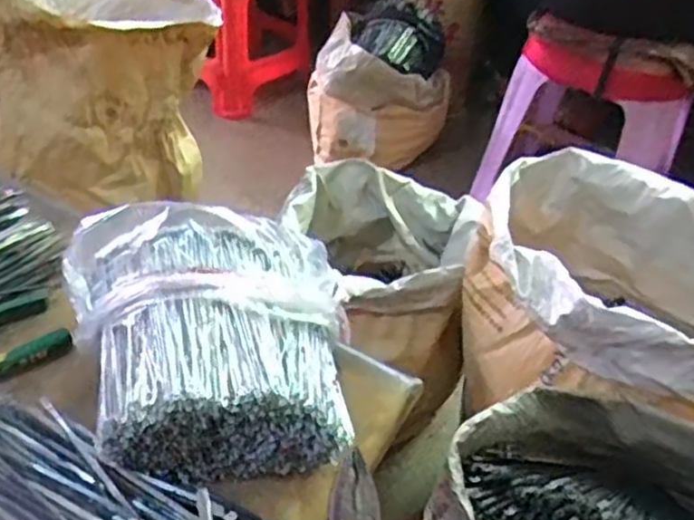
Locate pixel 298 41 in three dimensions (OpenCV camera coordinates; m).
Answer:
(-0.145, -0.649, 2.123)

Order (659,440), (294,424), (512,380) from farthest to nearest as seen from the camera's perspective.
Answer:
1. (512,380)
2. (659,440)
3. (294,424)

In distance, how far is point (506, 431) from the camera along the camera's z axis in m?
0.67

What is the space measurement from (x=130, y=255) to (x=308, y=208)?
0.52 meters

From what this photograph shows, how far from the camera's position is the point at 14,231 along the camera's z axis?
2.091 ft

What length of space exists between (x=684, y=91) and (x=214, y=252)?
132.1cm

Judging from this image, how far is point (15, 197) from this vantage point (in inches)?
25.88

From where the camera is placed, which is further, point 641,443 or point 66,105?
point 66,105

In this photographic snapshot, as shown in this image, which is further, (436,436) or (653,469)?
(436,436)

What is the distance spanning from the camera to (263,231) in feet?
1.89

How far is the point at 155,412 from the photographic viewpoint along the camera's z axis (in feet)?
1.43

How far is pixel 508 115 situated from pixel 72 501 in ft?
4.72

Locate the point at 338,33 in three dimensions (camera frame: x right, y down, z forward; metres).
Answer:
(-0.022, -0.552, 1.754)

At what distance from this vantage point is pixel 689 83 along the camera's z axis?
150.8cm

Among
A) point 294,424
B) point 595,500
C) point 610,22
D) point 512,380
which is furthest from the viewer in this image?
point 610,22

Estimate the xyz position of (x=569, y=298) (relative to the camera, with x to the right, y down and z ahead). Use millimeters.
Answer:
(223, 39, 727)

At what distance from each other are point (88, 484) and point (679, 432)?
53.7 centimetres

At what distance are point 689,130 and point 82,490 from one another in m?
1.64

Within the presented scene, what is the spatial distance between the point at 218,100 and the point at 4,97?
3.222ft

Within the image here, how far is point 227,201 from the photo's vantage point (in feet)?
6.17

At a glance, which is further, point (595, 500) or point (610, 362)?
point (610, 362)

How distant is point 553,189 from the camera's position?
988mm

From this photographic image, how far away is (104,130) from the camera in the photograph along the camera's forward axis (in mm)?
1095
